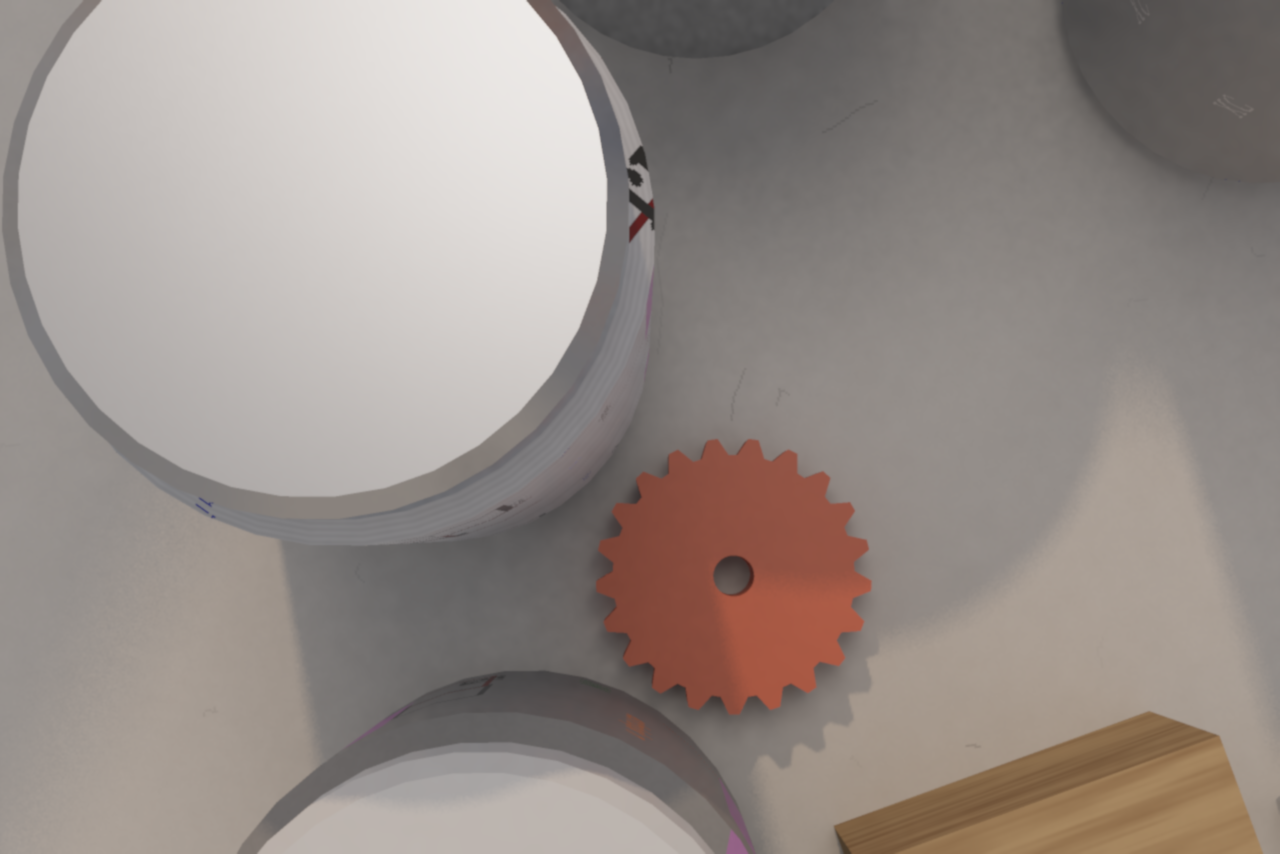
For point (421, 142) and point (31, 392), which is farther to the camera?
point (31, 392)

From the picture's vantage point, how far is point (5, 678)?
33.9 cm

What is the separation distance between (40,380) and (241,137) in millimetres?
154

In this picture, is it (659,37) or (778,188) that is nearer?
(659,37)

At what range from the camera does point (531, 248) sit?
199 mm

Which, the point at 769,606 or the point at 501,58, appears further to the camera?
the point at 769,606

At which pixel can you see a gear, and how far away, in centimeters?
(778,591), 32.7 centimeters

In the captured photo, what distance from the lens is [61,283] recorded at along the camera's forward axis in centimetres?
19.9

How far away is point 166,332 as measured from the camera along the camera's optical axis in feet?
0.652

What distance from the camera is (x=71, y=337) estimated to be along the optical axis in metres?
0.199

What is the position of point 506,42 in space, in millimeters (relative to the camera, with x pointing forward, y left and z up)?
(200, 12, 35)

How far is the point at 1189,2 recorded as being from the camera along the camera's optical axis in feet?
0.916

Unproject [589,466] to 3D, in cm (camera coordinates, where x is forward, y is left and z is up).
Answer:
(29.5, 0.7, -0.5)

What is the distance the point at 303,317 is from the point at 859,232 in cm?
15.9

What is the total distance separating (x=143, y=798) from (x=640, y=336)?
14.7 centimetres

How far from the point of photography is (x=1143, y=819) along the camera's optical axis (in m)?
0.297

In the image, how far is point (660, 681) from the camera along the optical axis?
326mm

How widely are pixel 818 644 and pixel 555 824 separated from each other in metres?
0.098
